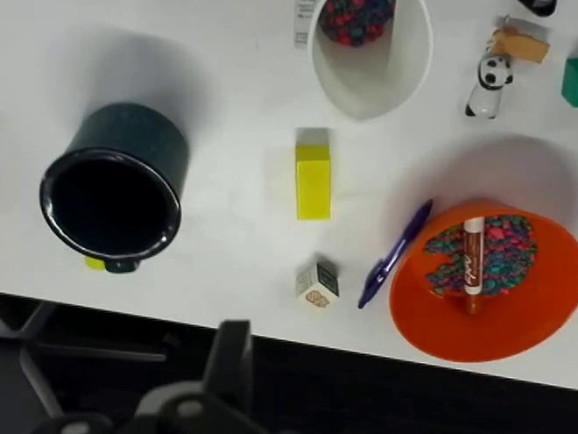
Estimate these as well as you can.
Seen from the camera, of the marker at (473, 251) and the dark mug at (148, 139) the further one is the marker.
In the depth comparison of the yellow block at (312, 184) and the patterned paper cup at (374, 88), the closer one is the patterned paper cup.
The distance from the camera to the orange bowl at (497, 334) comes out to 623 mm.
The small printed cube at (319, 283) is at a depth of 604 mm.
